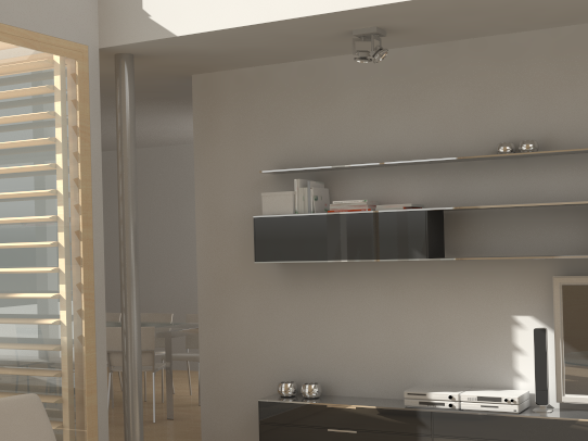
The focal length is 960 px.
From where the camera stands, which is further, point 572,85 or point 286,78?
point 286,78

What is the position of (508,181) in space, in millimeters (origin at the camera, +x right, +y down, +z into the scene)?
(1292, -231, 5834)

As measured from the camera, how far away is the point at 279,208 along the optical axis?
20.5 ft

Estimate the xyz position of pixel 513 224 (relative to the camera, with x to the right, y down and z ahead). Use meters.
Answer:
(1.32, 0.02, 5.82)

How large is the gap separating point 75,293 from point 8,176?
85 centimetres

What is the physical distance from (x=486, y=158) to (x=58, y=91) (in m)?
2.55

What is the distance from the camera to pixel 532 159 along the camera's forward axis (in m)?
5.77

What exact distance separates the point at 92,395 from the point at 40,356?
1.71ft

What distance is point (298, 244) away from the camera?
6.15m

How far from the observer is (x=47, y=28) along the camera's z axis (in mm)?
5498

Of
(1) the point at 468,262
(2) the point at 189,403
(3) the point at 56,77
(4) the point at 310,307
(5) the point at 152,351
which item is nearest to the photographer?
(3) the point at 56,77

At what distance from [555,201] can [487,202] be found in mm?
410

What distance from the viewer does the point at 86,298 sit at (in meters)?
5.71

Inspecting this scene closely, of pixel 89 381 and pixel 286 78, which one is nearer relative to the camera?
pixel 89 381

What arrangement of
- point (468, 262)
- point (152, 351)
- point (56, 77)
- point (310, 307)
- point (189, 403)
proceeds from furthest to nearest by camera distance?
point (189, 403)
point (152, 351)
point (310, 307)
point (468, 262)
point (56, 77)

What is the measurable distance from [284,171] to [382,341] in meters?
1.28

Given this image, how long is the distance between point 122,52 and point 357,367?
252 cm

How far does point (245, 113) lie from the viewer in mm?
6693

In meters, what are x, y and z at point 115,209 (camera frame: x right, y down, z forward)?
(-2.22, -0.14, 11.96)

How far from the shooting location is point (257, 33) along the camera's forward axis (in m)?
5.62

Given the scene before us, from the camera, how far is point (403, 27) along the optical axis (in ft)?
18.4

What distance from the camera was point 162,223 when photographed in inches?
458

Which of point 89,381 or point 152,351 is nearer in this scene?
point 89,381
